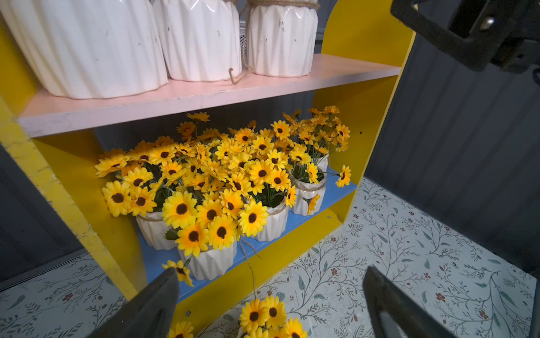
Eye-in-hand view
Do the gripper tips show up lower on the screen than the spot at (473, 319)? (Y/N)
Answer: N.
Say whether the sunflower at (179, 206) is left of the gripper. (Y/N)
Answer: Y.
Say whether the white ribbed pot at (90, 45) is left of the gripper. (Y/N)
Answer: Y.
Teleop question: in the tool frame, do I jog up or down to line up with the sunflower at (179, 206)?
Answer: Down.
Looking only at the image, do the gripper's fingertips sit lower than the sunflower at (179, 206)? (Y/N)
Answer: Y.
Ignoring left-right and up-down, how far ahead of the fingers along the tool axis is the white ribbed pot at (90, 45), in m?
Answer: About 0.088 metres.
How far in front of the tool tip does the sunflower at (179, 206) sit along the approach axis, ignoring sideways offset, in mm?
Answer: About 109 millimetres.
